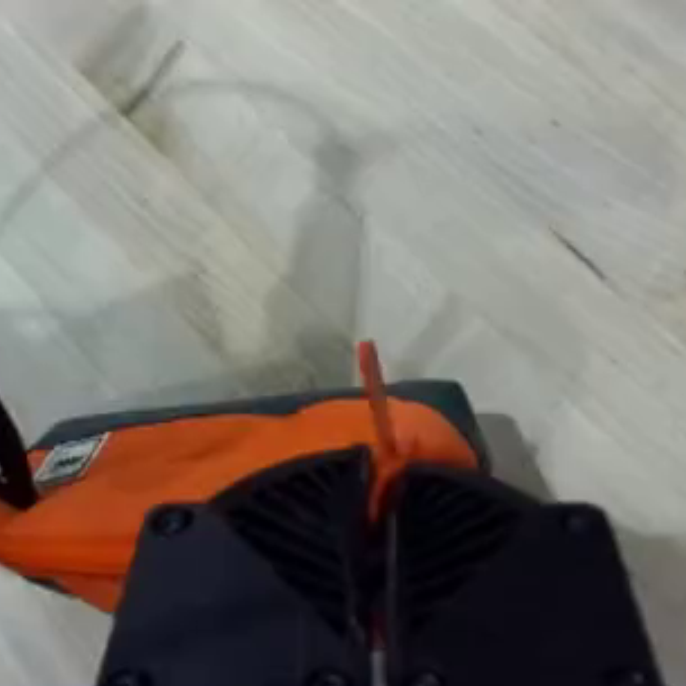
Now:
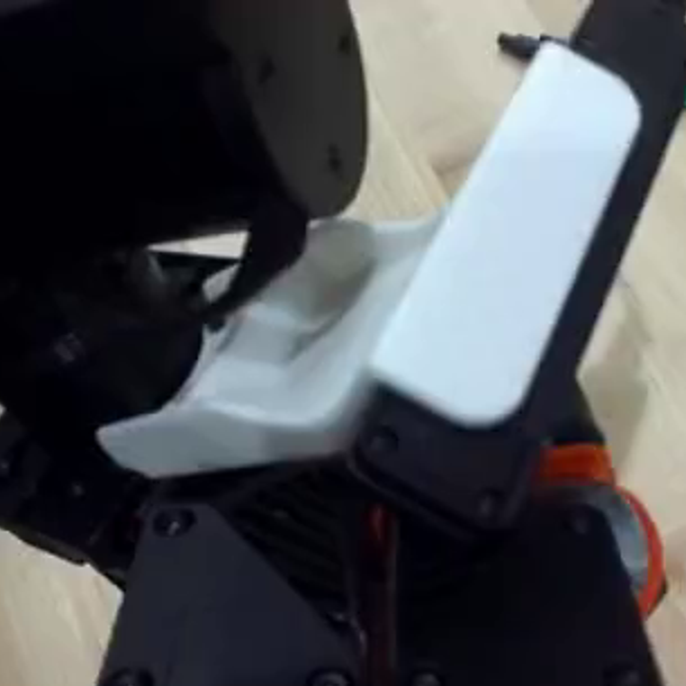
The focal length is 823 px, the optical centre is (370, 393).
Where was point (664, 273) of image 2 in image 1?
[323, 89]
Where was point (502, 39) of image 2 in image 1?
out of view
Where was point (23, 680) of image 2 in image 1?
out of view
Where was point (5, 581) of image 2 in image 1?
out of view
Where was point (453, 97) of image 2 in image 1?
out of view
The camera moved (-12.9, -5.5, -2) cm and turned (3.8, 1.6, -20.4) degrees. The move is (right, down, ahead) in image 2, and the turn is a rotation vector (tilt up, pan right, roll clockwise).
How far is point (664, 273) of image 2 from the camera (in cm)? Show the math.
Match in image 1: (323, 89)
Lens distortion: small
With the camera's turn undone = (323, 89) rotated by (-3.8, -1.6, 20.4) degrees = (399, 147)
Shift in x = 399 − 664 = -265 px
Pixels from centre = 399 − 370 = 29 px
Depth = (focal length × move right − pixels from centre × move ahead) / shift = (823 × (-12.9) − 29 × (-2)) / (-265) = (-10616.7 − (-58)) / (-265) = -10558.7 / (-265) = 39.8 cm
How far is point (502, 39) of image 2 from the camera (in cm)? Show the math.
Match in image 1: out of view, so can't triangulate
Depth by eye ≈ 44.5 cm
